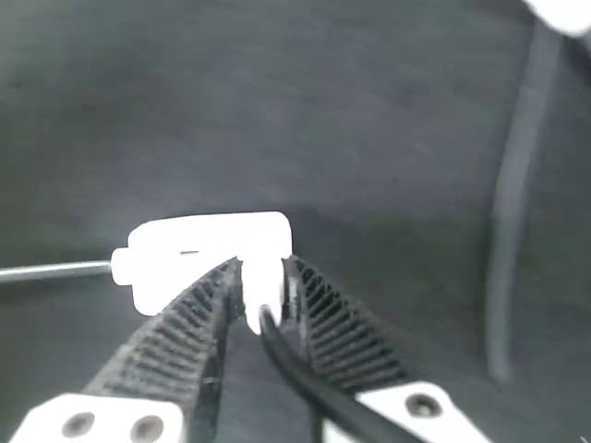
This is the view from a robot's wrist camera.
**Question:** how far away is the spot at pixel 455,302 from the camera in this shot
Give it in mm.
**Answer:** 147 mm

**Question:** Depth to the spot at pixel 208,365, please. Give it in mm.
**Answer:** 89 mm

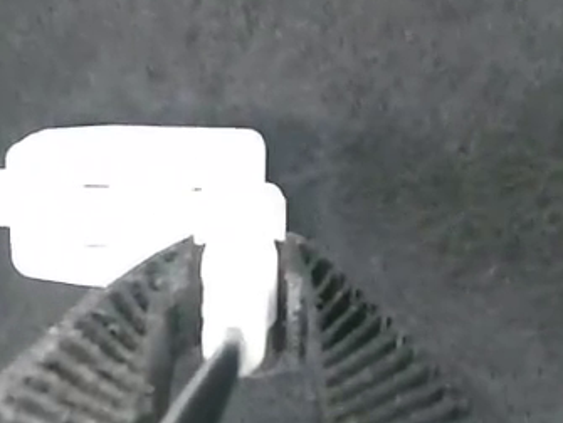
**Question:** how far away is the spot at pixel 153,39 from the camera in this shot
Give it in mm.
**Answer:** 155 mm

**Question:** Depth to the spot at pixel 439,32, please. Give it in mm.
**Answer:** 152 mm

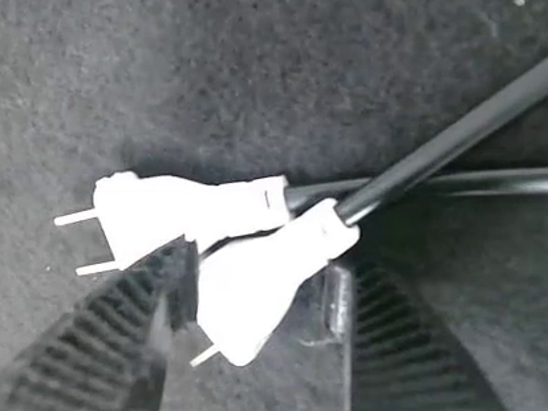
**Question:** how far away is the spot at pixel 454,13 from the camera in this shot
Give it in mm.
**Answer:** 97 mm

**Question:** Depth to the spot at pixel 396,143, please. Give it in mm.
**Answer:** 109 mm

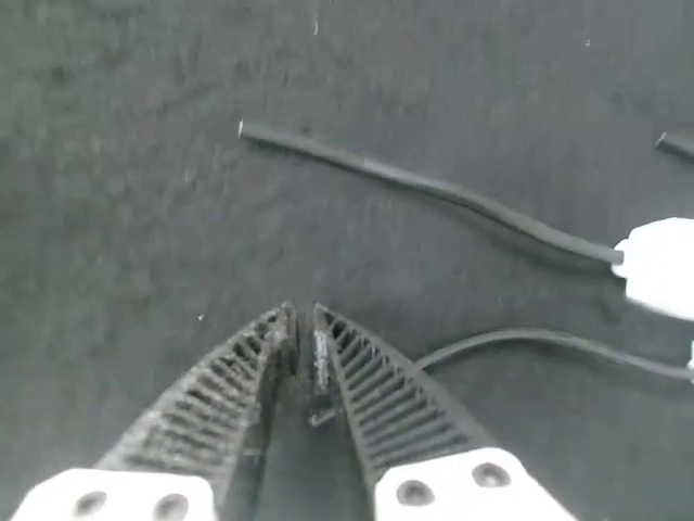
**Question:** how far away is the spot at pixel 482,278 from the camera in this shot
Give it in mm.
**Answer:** 158 mm

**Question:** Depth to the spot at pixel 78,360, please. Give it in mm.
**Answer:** 132 mm

